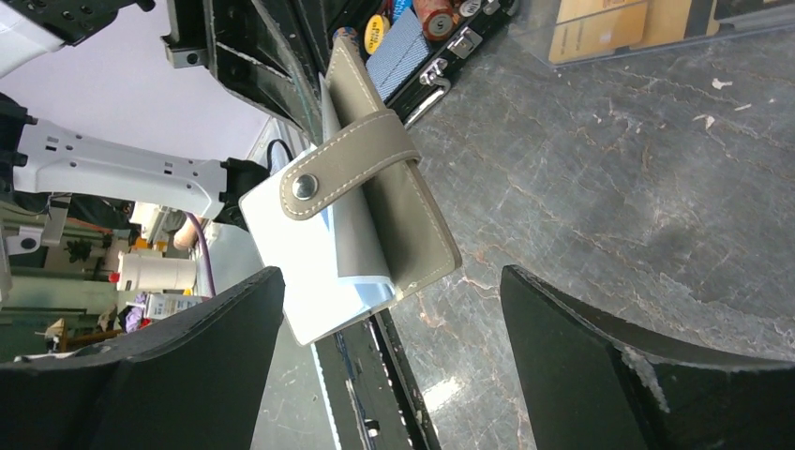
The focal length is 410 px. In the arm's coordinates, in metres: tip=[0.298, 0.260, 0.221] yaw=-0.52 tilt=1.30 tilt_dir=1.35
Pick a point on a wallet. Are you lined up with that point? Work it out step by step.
Wallet: at (368, 158)
Going straight down, the gripper lands at: (392, 272)
Gap right in the picture ≈ 0.012 m (measured in the arm's xy plane; from this camera angle, the point appears left of the landing spot)
Gap up in the picture ≈ 0.035 m
Picture right, in the arm's axes = (cos(yaw), sin(yaw)) = (cos(-0.52), sin(-0.52)) = (0.868, -0.497)
Picture up, in the arm's axes = (-sin(yaw), cos(yaw)) = (0.497, 0.868)
Move = gap right · picture right + gap up · picture up = 0.012 · (0.868, -0.497) + 0.035 · (0.497, 0.868) = (0.028, 0.024) m
New position = tip + move = (0.298, 0.260) + (0.028, 0.024) = (0.326, 0.284) m
Distance to move = √(0.028² + 0.024²) = 0.037 m
Lined up (within 0.02 m)? 0.037 ≥ 0.02, so no
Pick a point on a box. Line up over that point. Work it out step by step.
Box: at (572, 32)
Going straight down, the gripper lands at: (392, 272)
Gap right in the picture ≈ 0.011 m
Gap up in the picture ≈ 0.225 m
Picture right, in the arm's axes = (cos(yaw), sin(yaw)) = (cos(-0.52), sin(-0.52)) = (0.868, -0.497)
Picture up, in the arm's axes = (-sin(yaw), cos(yaw)) = (0.497, 0.868)
Move = gap right · picture right + gap up · picture up = 0.011 · (0.868, -0.497) + 0.225 · (0.497, 0.868) = (0.121, 0.190) m
New position = tip + move = (0.298, 0.260) + (0.121, 0.190) = (0.419, 0.450) m
Distance to move = √(0.121² + 0.190²) = 0.225 m
Already lined up (within 0.02 m)? 0.225 ≥ 0.02, so no
